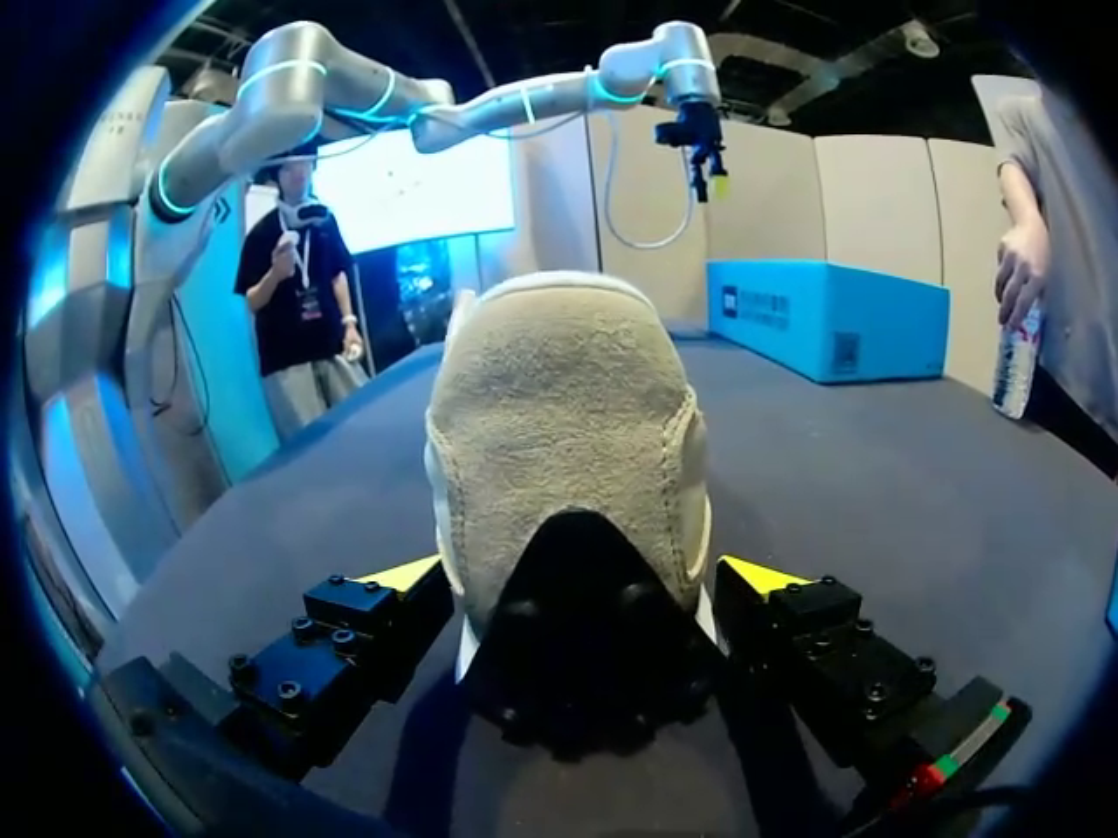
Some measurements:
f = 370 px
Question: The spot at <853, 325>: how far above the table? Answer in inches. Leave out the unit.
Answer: 2.8

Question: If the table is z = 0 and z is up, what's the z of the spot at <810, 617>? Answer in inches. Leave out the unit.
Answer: 2.3

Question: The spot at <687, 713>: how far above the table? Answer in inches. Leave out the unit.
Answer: 0.0

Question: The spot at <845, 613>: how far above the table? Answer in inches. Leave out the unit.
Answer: 2.2

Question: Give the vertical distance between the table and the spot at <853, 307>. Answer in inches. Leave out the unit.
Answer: 3.7

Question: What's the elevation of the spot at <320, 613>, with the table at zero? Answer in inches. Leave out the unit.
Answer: 2.4

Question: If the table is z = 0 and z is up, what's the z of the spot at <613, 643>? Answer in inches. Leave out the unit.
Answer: 2.3

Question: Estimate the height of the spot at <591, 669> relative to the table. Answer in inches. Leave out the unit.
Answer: 2.0

